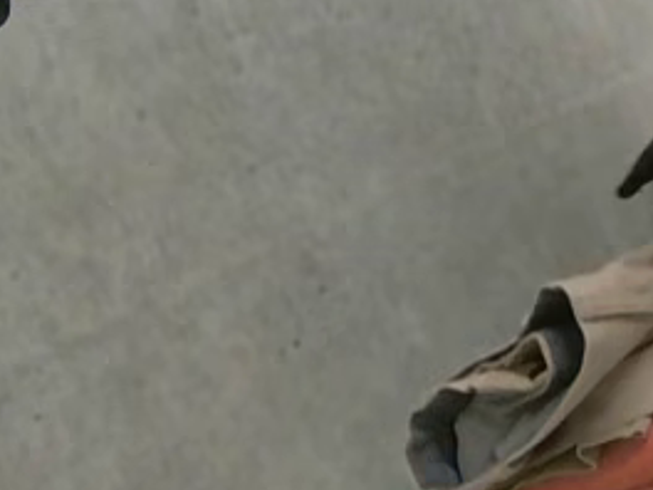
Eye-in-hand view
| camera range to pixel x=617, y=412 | 0.544 m. |
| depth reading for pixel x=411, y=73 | 1.238 m. |
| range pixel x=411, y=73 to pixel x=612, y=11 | 0.714 m. |
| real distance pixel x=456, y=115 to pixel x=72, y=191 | 0.618 m. |
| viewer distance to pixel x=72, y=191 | 0.816 m. |
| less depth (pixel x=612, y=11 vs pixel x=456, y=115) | Pixel x=456, y=115. |
